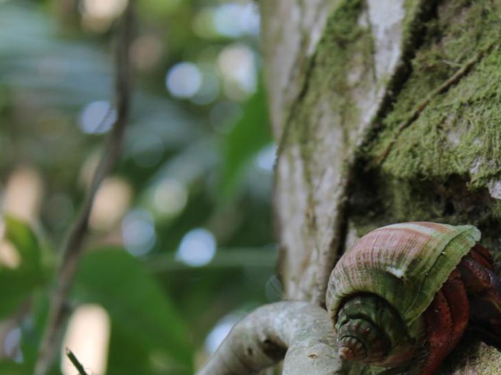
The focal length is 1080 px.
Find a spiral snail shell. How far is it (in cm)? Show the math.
Pixel: (413, 295)
Edges: (332, 318), (494, 273)
Apparent span = sqrt((494 - 332)**2 + (318 - 273)**2) = 168 px
True span ~ 6.5 cm
Distance = focal length * true span / apparent span = 1080 * 6.5 / 168 = 41.8 cm
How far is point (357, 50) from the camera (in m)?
0.539
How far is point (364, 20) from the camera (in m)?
0.544
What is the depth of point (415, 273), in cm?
40.5
